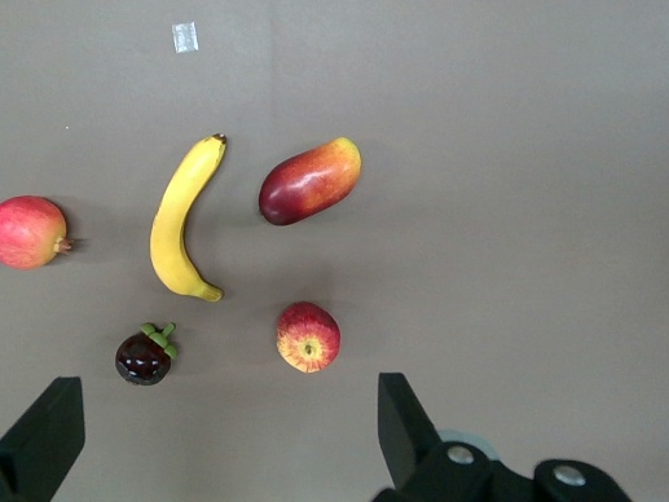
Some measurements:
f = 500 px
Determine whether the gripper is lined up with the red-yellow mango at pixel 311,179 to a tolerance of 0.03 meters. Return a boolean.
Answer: False
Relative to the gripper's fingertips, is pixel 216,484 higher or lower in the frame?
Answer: Lower
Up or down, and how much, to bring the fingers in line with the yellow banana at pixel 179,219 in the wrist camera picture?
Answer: 0.005 meters up
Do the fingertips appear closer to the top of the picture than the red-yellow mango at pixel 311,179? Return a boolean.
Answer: False
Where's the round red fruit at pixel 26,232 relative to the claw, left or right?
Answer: Left
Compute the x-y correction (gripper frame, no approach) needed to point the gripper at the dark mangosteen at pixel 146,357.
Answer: 0.120 meters left; 0.147 meters down
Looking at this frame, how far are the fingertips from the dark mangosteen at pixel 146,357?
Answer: ~0.418 meters
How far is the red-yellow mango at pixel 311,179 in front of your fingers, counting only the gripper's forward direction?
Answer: ~0.350 meters
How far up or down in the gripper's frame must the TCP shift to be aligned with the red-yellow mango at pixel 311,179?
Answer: 0.050 meters up
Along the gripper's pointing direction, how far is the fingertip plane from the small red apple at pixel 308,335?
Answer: ~0.361 meters
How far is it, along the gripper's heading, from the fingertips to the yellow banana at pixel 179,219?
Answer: ~0.381 meters
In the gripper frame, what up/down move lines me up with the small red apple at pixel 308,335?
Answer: 0.118 meters down
